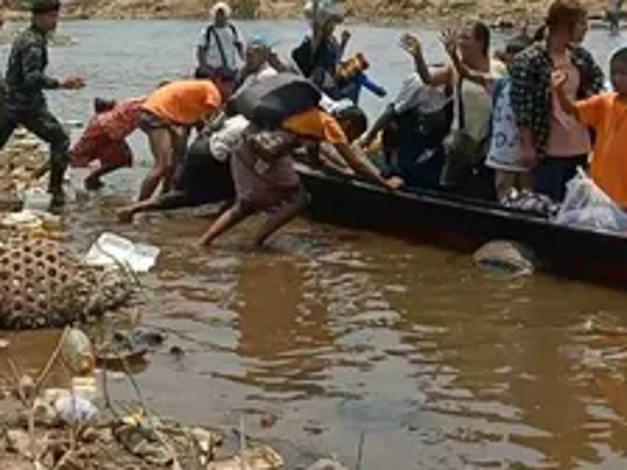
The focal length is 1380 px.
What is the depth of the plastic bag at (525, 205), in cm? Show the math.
Edges: (502, 198), (557, 210)
Actual size ≈ 34.1 cm
Apparent size = √((557 - 502)² + (210 - 198)²) = 56 px
Depth = focal length × actual size / apparent size = 1380 × 34.1 / 56 = 840.3 cm
